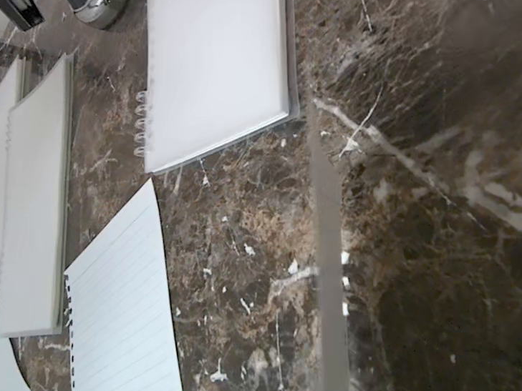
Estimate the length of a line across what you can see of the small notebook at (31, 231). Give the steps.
Physical size ≈ 25.6 cm
Opposite edges: (27, 335), (38, 85)
Size in pixels = √((38 - 27)² + (335 - 85)²) = 250 px
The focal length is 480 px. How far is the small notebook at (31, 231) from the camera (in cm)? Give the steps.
Distance = focal length × physical size / size in pixels = 480 × 25.6 / 250 = 49.2 cm
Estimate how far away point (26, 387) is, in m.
0.481
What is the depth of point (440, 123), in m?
0.181
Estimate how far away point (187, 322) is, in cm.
28.8
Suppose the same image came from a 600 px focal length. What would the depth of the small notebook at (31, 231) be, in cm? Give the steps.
Distance = focal length × physical size / size in pixels = 600 × 25.6 / 250 = 61.4 cm
